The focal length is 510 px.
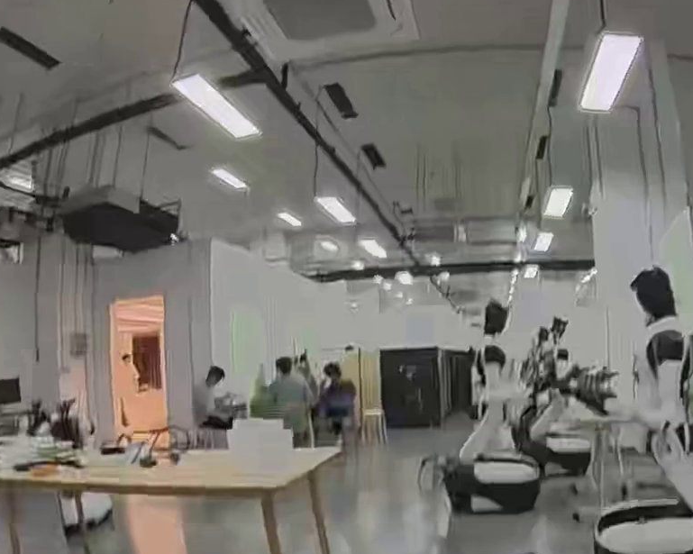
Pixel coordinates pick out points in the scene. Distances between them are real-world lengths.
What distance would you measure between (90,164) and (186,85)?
450.7 centimetres

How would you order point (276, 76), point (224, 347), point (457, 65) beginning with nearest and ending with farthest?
point (276, 76)
point (457, 65)
point (224, 347)

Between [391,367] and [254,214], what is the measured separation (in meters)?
3.634

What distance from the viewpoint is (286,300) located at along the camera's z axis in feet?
27.612

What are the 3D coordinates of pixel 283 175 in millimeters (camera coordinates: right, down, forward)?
(-1105, -1734, 8763)

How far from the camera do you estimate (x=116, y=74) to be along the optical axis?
18.530 ft

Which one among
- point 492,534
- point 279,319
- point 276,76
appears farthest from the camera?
point 279,319

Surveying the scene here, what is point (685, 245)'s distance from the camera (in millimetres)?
2865

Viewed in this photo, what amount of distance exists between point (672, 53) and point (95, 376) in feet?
30.221

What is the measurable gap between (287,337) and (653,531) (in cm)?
686.7

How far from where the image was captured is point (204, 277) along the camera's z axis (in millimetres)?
7214

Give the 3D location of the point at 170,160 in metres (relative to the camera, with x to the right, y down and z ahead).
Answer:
(-3.108, -2.102, 8.789)

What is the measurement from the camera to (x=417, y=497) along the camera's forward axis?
397.0 centimetres

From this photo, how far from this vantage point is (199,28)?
5023 mm

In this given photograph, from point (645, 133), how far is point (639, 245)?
4.603 feet

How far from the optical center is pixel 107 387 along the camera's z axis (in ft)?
24.513

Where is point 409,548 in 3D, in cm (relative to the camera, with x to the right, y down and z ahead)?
(32.8, 163.6, 279.6)

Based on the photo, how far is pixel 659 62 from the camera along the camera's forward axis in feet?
17.110

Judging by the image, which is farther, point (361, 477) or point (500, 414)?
point (361, 477)

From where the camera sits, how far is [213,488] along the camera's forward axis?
1706mm

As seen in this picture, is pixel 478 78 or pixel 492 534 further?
pixel 478 78

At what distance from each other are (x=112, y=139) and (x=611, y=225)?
24.244 feet

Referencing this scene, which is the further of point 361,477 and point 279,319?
point 279,319
